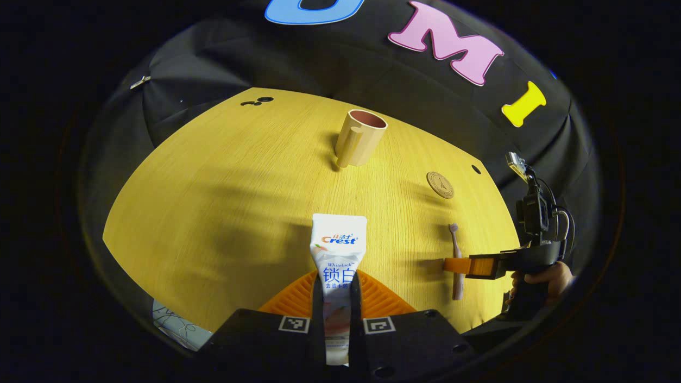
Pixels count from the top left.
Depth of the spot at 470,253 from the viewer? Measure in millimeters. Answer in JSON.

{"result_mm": 284}

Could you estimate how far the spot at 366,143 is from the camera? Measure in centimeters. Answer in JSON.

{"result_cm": 29.4}

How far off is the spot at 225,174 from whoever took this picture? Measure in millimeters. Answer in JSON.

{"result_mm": 243}

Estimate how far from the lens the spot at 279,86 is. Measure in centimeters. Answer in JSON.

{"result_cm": 50.7}

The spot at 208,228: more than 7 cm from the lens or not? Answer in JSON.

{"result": true}

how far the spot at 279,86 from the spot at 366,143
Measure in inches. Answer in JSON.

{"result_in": 19.3}

